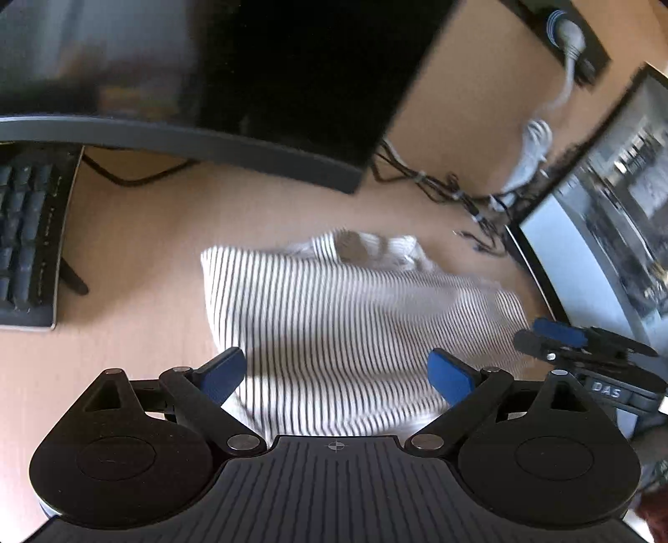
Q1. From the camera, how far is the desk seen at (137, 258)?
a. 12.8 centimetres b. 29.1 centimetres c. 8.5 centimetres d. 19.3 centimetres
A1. d

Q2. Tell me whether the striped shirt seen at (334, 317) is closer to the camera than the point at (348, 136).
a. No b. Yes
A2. a

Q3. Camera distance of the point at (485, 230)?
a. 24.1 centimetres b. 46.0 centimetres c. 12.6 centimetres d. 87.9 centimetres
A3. b

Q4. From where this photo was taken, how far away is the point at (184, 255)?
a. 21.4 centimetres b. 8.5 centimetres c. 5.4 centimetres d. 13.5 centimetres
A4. a

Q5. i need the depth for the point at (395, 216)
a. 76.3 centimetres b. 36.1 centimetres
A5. b

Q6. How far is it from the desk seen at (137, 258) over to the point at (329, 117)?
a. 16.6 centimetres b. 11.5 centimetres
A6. a

